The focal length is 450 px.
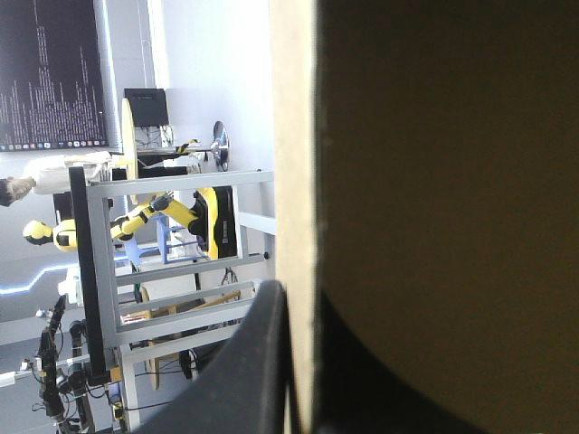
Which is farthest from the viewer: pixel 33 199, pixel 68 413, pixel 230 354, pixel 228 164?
pixel 33 199

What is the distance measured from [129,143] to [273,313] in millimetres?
3012

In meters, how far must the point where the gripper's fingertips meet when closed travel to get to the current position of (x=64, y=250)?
3.26

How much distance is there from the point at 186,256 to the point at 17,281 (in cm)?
233.1

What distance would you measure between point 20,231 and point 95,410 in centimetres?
347.3

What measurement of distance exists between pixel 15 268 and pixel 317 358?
5.50 m

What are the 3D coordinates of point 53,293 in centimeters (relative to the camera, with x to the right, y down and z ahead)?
(-252.7, 107.7, 492.4)

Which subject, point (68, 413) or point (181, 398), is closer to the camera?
point (181, 398)

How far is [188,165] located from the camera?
392.1cm

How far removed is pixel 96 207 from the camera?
1.55 metres

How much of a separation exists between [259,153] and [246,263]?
0.71 m

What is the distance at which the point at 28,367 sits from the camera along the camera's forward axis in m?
1.69

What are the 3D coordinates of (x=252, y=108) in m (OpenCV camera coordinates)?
(-0.206, -0.544, 2.796)

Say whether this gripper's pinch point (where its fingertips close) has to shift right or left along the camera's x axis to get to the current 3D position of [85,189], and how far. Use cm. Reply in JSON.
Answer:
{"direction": "left", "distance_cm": 65.7}

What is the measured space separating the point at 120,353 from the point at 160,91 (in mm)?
3786

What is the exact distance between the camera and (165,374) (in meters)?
2.15

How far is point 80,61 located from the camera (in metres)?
4.83

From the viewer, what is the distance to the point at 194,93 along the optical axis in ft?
13.10

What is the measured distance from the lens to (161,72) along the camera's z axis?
5.02 meters

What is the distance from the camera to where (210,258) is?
10.643 ft

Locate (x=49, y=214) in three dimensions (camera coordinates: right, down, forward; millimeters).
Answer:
(-2549, 215, 4868)

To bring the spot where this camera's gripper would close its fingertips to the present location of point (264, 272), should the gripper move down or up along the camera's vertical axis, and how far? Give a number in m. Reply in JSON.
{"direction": "down", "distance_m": 0.479}

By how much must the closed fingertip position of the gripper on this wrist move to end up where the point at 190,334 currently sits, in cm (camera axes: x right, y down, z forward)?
(-42.1, 58.6, 185.5)

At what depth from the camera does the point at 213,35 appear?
11.020 ft

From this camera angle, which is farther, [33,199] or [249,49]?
[33,199]

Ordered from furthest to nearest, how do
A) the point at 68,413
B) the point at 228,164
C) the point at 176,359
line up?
1. the point at 228,164
2. the point at 176,359
3. the point at 68,413

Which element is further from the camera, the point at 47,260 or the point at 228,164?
the point at 47,260
